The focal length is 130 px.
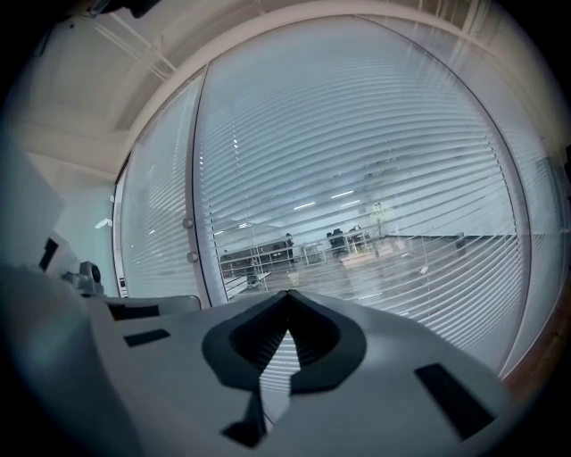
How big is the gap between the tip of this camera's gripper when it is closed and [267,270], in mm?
202

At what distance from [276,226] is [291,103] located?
0.347 meters

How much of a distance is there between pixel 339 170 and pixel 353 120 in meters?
0.145

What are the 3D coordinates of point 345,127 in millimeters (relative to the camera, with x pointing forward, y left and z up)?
(259, -139, 232)

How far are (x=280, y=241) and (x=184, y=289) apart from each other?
1.365ft

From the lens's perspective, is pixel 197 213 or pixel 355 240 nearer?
pixel 355 240

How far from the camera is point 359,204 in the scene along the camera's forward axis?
9.76 inches

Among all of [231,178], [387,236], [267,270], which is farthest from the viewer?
[231,178]

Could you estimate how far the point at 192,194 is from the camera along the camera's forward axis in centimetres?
35.5

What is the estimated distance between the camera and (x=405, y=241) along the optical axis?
0.217 m

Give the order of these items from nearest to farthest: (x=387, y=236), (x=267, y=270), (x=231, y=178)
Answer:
(x=387, y=236) → (x=267, y=270) → (x=231, y=178)

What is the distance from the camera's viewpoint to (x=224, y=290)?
1.091 feet

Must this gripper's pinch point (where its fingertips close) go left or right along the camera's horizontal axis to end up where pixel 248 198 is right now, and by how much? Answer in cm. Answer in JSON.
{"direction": "left", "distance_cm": 8.7}

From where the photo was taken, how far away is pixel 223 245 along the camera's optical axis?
339 millimetres

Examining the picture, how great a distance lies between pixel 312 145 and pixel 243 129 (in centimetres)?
22.7

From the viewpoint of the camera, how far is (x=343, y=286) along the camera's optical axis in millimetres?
249

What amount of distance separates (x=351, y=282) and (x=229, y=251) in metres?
0.297

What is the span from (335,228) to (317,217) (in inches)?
1.70

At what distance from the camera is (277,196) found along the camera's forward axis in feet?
0.985

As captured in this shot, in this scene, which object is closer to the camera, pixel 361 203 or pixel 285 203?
pixel 361 203

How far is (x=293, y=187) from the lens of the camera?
290 mm

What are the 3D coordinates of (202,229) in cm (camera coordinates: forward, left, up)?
(35.8, 24.8, -1.1)

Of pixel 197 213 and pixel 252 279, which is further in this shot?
pixel 197 213

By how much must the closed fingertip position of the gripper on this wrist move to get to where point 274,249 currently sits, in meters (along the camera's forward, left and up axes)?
(0.190, 0.020, 0.001)

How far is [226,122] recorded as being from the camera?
0.370m

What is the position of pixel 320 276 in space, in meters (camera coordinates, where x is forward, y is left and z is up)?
(0.264, -0.070, -0.103)

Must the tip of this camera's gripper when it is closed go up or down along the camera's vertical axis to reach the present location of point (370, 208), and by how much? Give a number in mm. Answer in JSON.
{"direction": "up", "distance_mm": 88}
